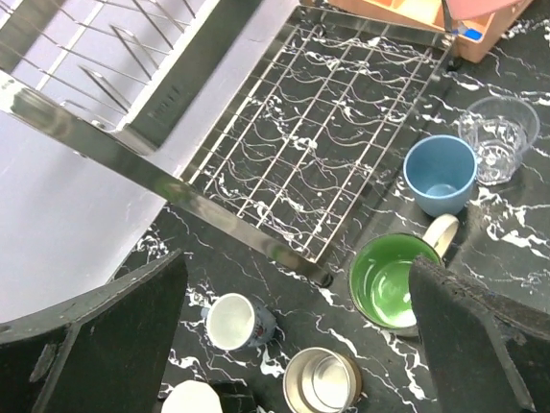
> If the picture were rotated 270 degrees clockwise, would the blue tumbler appear below or above the mug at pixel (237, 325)?
above
> With x increasing rightward in the image, would sorting the list [the mug, the blue tumbler] by descending x leave it unchanged?
no
